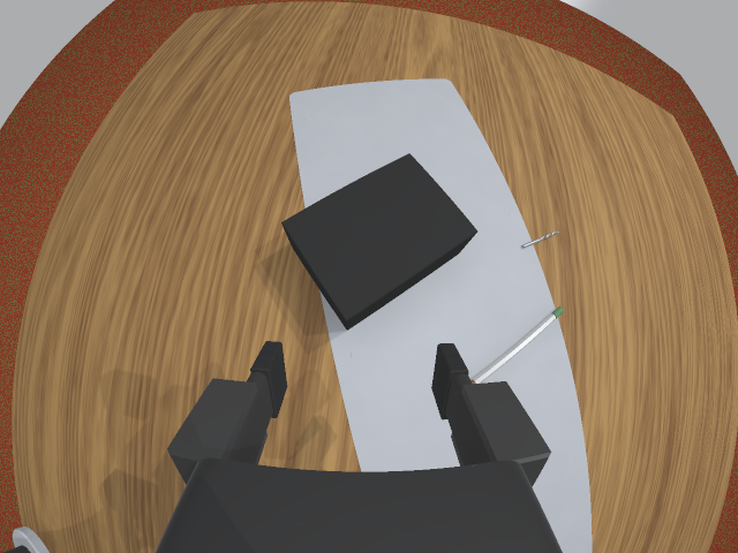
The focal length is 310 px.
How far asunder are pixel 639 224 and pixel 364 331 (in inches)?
15.11

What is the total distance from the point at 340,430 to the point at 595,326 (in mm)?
263

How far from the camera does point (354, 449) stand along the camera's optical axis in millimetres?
217

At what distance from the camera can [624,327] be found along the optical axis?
259mm

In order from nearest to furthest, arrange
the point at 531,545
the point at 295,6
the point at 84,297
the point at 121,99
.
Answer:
the point at 531,545
the point at 84,297
the point at 121,99
the point at 295,6

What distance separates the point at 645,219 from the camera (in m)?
0.306

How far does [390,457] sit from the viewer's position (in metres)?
0.216

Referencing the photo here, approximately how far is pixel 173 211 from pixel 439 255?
0.845 ft

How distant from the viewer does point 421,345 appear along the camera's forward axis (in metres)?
0.244

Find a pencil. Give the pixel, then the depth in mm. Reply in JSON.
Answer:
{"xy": [518, 347], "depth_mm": 241}

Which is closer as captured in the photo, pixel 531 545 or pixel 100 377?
pixel 531 545

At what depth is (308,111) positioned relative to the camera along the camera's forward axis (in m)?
0.313

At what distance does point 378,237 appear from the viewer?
0.217 metres

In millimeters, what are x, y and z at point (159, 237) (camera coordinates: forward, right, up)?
(259, -206, 38)

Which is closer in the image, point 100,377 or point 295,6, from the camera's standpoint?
point 100,377

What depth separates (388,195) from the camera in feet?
0.746

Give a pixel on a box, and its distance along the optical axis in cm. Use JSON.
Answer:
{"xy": [377, 237], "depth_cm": 21.6}

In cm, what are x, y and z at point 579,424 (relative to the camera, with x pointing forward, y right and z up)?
(22.7, 20.0, -14.1)

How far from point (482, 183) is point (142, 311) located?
13.99 inches
